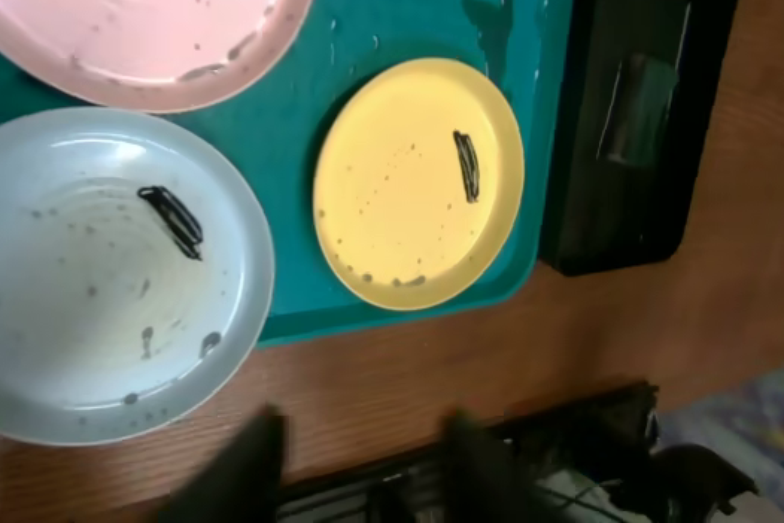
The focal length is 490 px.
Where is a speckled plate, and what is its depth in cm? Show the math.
Pixel: (73, 331)
Edges: (78, 109), (78, 444)
Apparent span = 444 - 109 = 335 px
True span ≈ 18.3 cm
Distance = focal length × true span / apparent span = 490 × 18.3 / 335 = 26.8 cm
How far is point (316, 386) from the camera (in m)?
0.389
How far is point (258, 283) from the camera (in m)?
0.319
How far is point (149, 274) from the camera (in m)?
0.289
